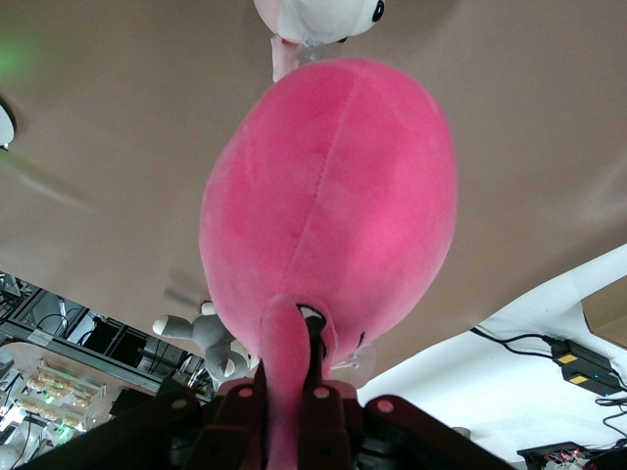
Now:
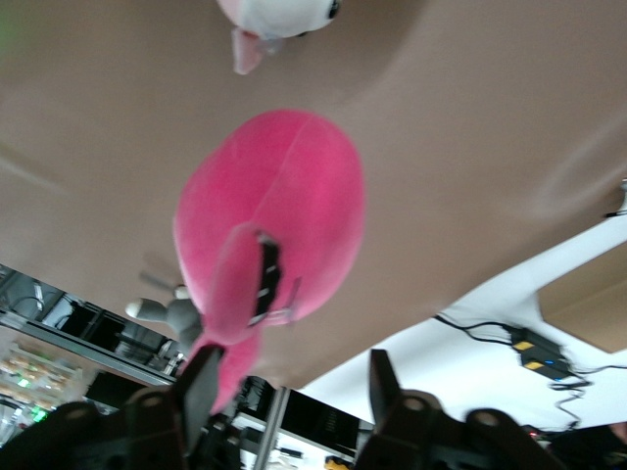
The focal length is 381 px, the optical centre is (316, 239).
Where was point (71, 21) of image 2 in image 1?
[101, 39]
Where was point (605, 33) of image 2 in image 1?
out of view
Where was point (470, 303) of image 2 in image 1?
[509, 314]
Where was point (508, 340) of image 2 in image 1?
[550, 353]
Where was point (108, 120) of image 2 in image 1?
[136, 137]
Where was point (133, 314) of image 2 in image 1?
[159, 331]
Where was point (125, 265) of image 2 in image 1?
[151, 282]
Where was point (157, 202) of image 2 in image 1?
[183, 217]
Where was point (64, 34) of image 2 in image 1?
[94, 53]
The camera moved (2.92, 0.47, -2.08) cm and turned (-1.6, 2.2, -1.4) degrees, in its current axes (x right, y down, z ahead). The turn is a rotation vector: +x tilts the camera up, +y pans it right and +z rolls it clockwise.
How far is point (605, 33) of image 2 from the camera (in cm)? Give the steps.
In image 1: out of view, so can't triangulate
Estimated depth ≈ 38.5 cm
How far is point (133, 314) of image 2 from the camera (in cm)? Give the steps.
In image 1: (159, 331)
Lens distortion: small
Corrected for the turn = (159, 331) rotated by (1.6, -2.2, 1.4) degrees = (141, 317)
Disparity in x = 141 − 133 = 8 px, too small to triangulate
Estimated depth ≈ 93.5 cm
